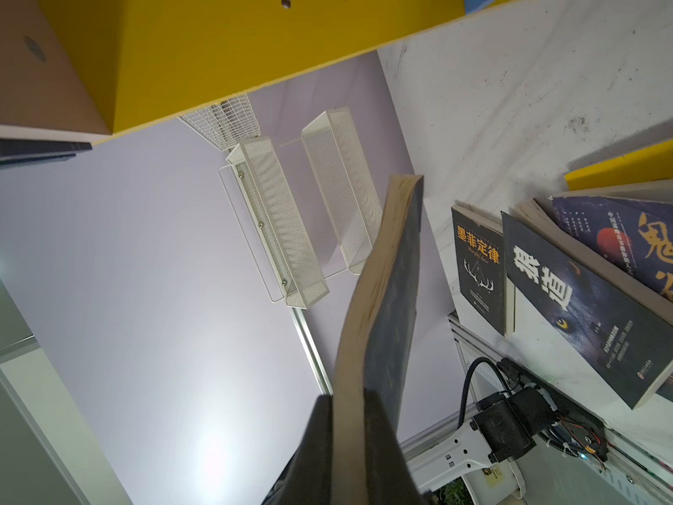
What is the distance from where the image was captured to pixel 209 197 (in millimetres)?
662

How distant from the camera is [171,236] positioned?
0.659 metres

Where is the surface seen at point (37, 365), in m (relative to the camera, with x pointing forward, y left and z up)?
(0.804, 0.813, -0.287)

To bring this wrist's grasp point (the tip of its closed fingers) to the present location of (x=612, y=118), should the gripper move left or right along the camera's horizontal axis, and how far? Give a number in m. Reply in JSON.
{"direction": "right", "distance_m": 0.264}

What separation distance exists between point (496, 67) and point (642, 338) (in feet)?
1.080

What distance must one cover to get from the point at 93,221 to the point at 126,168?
0.428ft

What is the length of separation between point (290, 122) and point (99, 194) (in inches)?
17.33

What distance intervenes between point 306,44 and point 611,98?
288mm

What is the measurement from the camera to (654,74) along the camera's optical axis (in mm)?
221

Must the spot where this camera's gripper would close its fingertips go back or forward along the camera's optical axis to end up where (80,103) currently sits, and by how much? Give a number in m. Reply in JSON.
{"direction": "forward", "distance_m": 0.060}

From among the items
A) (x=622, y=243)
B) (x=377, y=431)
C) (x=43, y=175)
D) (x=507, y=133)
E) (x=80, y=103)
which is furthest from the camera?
(x=43, y=175)

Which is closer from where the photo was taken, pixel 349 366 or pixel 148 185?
pixel 349 366

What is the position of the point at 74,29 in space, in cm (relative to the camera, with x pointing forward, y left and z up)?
(15.8, 14.4, 11.6)

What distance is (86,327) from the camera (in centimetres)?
65.5

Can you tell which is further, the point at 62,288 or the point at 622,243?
the point at 62,288

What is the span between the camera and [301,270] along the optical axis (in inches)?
23.33

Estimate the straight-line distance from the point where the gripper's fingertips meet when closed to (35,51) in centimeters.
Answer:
20.0

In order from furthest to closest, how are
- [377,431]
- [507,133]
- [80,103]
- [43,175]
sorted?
1. [43,175]
2. [507,133]
3. [80,103]
4. [377,431]

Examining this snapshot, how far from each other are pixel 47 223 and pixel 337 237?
62.2 cm

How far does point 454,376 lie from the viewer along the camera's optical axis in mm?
842

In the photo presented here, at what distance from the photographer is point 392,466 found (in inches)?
2.47

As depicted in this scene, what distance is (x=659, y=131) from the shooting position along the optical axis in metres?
0.232

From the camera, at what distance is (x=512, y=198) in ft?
1.371

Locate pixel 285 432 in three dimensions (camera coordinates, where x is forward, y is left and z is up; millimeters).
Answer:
(765, 132, -445)

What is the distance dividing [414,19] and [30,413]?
48.52 inches

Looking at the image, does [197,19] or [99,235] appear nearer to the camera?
[197,19]

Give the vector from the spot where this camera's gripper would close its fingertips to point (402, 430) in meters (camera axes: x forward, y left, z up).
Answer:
(0.733, -0.191, -0.435)
